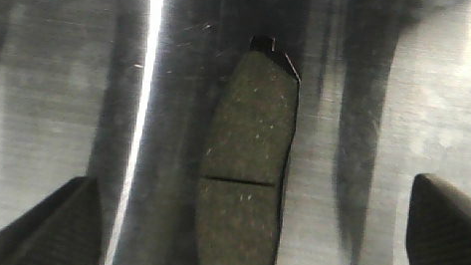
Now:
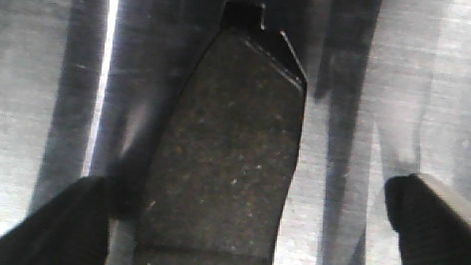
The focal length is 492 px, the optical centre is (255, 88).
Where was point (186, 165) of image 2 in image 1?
[229, 127]
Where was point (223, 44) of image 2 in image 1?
[251, 57]
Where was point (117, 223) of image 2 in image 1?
on the gripper
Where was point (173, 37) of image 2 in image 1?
[222, 57]
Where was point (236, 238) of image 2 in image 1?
[259, 171]
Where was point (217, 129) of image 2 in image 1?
[247, 105]
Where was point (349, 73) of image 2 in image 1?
[324, 76]
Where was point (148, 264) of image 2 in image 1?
on the gripper
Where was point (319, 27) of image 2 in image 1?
[306, 49]
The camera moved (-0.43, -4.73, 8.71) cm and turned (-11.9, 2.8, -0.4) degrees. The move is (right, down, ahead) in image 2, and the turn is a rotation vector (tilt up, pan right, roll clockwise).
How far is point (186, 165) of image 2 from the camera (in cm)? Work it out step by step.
In image 1: (229, 127)
Lens distortion: small
With the camera's turn undone = (229, 127) rotated by (11.9, -2.8, 0.4) degrees = (205, 24)
Disparity in y = 24 - 165 = -141 px
Pixels from centre = 24 - 88 = -64 px
Depth = (focal length * move down - pixels from centre * move ahead) / disparity = (492 * (-4.73) - (-64) * 8.71) / (-141) = (-2327.16 - (-557.44)) / (-141) = -1769.72 / (-141) = 12.6 cm
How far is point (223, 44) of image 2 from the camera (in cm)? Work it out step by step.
In image 1: (251, 57)
Lens distortion: small
With the camera's turn undone = (251, 57) rotated by (11.9, -2.8, 0.4) degrees = (227, -49)
Disparity in y = -49 - 44 = -93 px
Pixels from centre = -49 - 88 = -137 px
Depth = (focal length * move down - pixels from centre * move ahead) / disparity = (492 * (-4.73) - (-137) * 8.71) / (-93) = (-2327.16 - (-1193.27)) / (-93) = -1133.89 / (-93) = 12.2 cm
